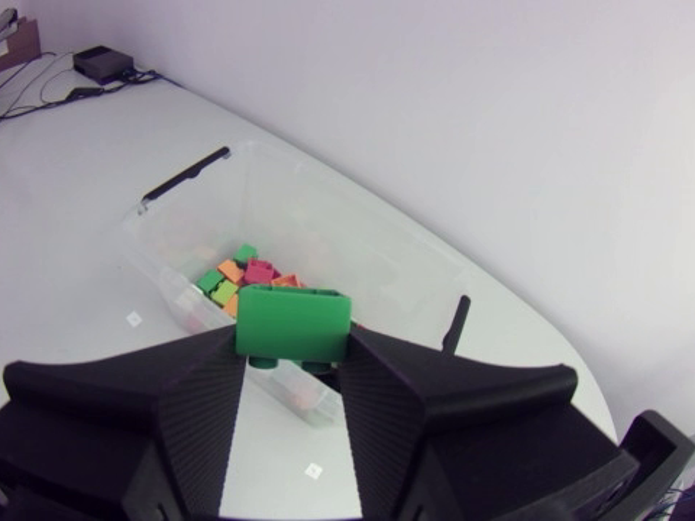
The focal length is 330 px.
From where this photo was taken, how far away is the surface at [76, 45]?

The z-distance from the camera to the surface at [76, 45] is 31.7 inches.

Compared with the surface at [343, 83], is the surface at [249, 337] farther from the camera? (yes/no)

No.

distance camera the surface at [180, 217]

In this image, the depth of the surface at [180, 217] is roughly 11.4 inches.

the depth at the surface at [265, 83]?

In this image, the depth of the surface at [265, 83] is roughly 23.5 inches.

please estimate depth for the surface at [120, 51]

The distance between the camera and the surface at [120, 51] comes out to 28.2 inches.

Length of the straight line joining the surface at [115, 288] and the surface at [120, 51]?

As the crow flies, the surface at [115, 288] to the surface at [120, 51] is 35.8 inches.

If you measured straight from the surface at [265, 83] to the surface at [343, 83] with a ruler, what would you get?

The Euclidean distance from the surface at [265, 83] to the surface at [343, 83] measures 7.3 inches.

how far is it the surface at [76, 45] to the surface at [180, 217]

A string stretched from the surface at [76, 45] to the surface at [180, 217] would measure 54.9 inches.

